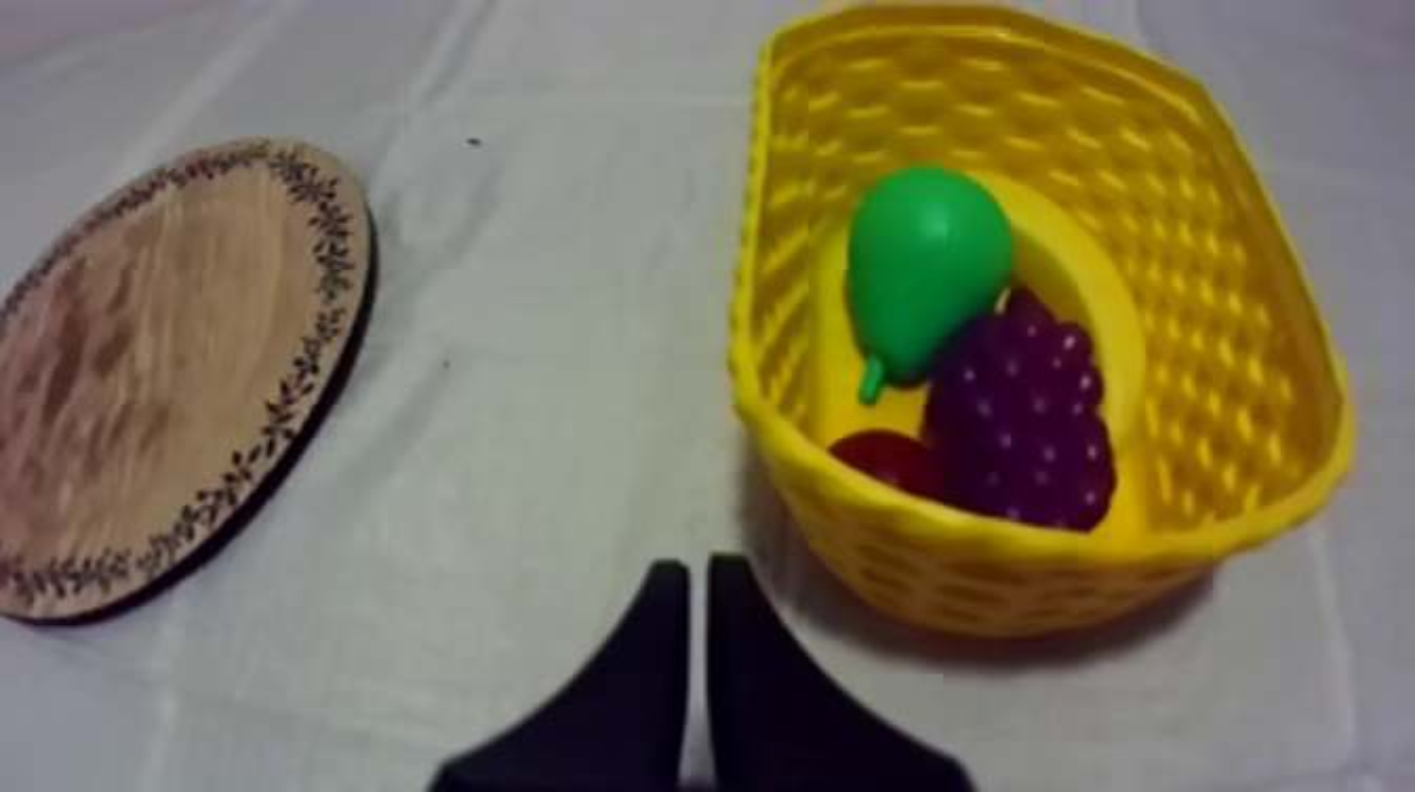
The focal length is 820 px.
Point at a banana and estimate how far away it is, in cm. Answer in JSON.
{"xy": [1083, 276], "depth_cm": 30.4}
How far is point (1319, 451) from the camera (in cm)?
18.9
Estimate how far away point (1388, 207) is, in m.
0.375
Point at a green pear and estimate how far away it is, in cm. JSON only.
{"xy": [929, 264], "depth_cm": 27.8}
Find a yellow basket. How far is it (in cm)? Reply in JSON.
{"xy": [1232, 317], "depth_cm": 24.7}
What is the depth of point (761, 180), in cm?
23.0
